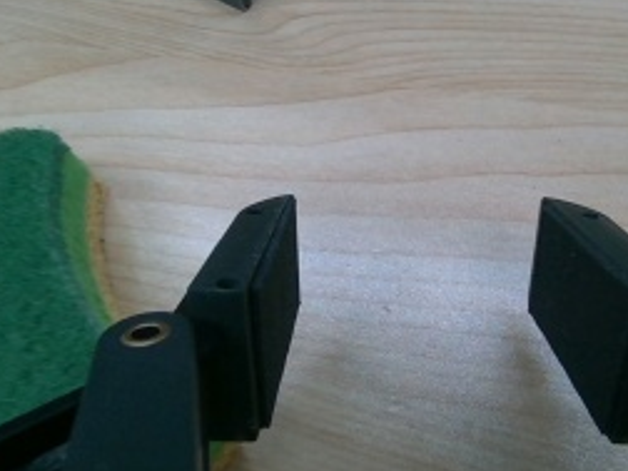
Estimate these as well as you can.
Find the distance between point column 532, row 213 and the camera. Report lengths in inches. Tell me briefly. The distance between the lens and point column 532, row 213 is 5.0 inches.
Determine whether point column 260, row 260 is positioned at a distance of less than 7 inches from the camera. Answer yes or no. Yes.
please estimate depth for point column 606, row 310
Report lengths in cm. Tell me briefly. From the viewpoint of this photo, point column 606, row 310 is 7.2 centimeters away.
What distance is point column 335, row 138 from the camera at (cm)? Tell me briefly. Measured from the camera, point column 335, row 138 is 14.9 centimeters away.
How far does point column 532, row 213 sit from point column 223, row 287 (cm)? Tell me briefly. Straight-line distance, point column 223, row 287 to point column 532, row 213: 8.6 centimeters.
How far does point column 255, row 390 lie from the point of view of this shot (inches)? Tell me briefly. The camera sees point column 255, row 390 at a depth of 3.0 inches.
